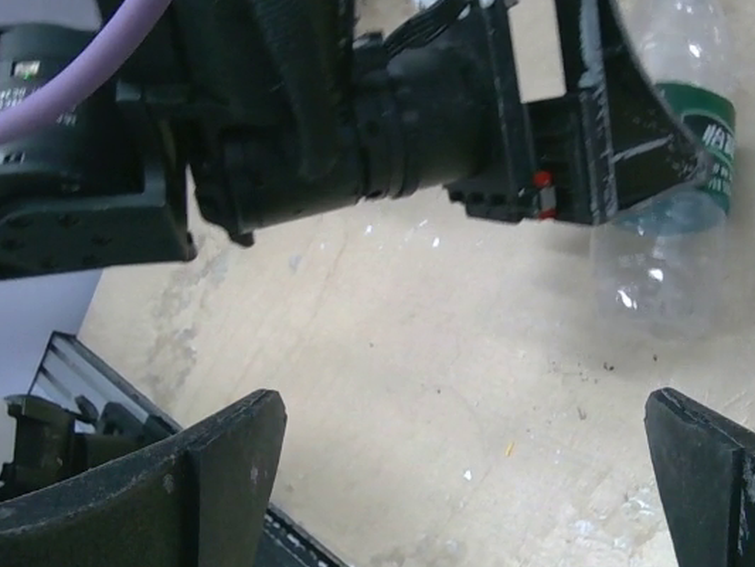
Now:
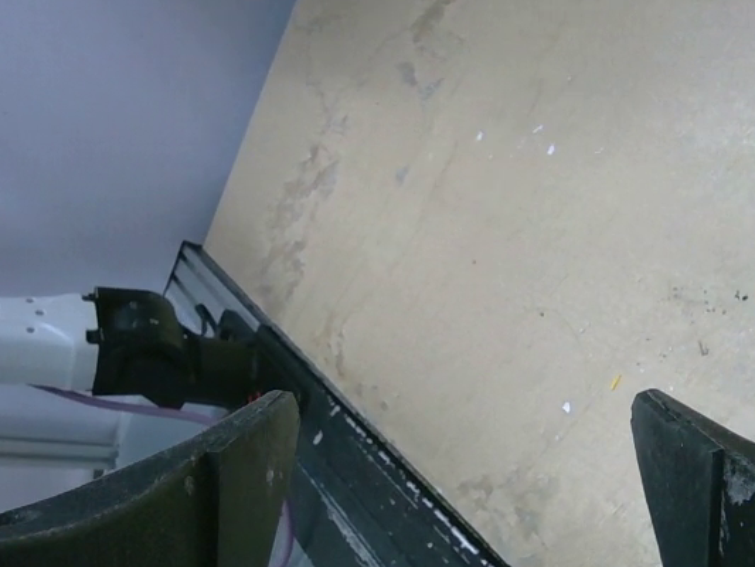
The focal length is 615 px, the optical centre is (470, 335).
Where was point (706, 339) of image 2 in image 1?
[583, 405]
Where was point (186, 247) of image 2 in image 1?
[56, 337]
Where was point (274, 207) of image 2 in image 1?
[159, 295]
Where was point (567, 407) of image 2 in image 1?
[468, 475]
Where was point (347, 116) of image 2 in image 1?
hidden
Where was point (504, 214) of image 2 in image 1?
[398, 300]
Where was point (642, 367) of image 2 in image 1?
[532, 433]
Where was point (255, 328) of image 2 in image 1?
[143, 419]
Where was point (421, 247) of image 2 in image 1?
[318, 332]
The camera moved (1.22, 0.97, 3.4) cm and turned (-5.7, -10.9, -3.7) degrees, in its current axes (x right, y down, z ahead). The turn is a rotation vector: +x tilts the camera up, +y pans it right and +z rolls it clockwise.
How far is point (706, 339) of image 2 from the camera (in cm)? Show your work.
Match in image 1: (583, 405)
Lens distortion: small
Corrected for the turn = (583, 405) rotated by (5.7, 10.9, 3.7) degrees = (706, 357)
Parallax in y = 357 − 339 = 18 px
Pixels from centre = 357 − 335 = 22 px
Depth = (focal length × move down − pixels from centre × move ahead) / parallax = (615 × 0.97 − 22 × 3.4) / 18 = (596.55 − 74.8) / 18 = 521.75 / 18 = 29.0 cm
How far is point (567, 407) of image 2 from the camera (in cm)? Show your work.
Match in image 1: (468, 475)
Lens distortion: small
Corrected for the turn = (468, 475) rotated by (5.7, 10.9, 3.7) degrees = (578, 417)
Parallax in x = 578 − 567 = 11 px
Pixels from centre = 578 − 470 = 108 px
Depth = (focal length × move right − pixels from centre × move ahead) / parallax = (615 × 1.22 − 108 × 3.4) / 11 = (750.3 − 367.2) / 11 = 383.1 / 11 = 34.8 cm
